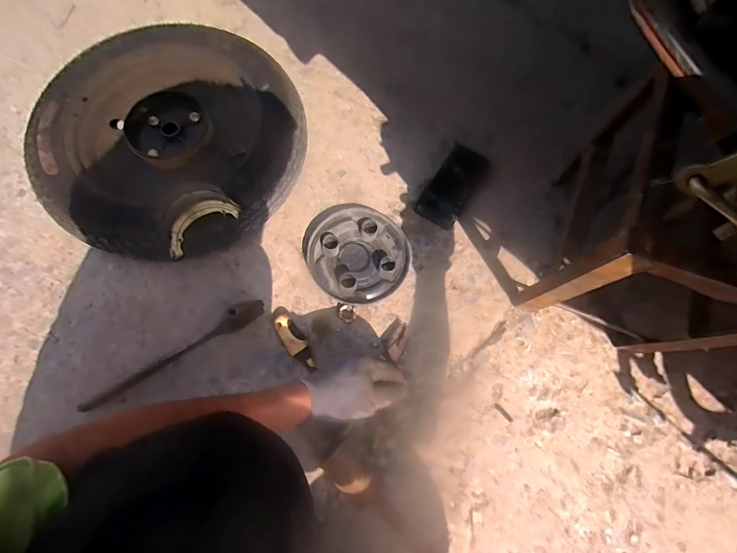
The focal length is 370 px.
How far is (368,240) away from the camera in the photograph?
0.625 metres

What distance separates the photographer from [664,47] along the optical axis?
23.1cm

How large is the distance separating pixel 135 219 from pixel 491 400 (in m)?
0.616

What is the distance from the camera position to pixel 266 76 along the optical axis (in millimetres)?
639

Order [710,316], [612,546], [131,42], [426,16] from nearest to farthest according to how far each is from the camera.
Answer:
[710,316]
[612,546]
[131,42]
[426,16]

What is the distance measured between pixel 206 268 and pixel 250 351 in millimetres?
163

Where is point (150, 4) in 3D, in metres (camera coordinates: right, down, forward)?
(-0.475, -0.593, 0.800)

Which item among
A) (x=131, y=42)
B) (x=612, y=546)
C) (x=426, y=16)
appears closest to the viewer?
(x=612, y=546)

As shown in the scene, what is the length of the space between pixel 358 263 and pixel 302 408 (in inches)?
10.86

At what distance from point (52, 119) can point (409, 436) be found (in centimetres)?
76.2

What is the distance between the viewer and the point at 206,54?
0.683 metres

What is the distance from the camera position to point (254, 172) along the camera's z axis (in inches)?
23.43

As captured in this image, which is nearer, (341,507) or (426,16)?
(341,507)

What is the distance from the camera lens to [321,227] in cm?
61.1

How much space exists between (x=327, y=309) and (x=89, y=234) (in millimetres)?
371

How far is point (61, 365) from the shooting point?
0.557 m

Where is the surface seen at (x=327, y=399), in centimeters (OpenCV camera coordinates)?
(-4.7, 14.2, 42.2)

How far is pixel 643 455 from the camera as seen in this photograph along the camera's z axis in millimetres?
551

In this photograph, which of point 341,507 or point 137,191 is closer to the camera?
point 341,507

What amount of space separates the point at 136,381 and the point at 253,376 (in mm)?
166

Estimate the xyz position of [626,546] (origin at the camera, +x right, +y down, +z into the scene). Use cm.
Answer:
(36.3, 38.0, 51.7)

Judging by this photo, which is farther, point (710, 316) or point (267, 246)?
point (267, 246)

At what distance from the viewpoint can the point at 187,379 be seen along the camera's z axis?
56.9 cm
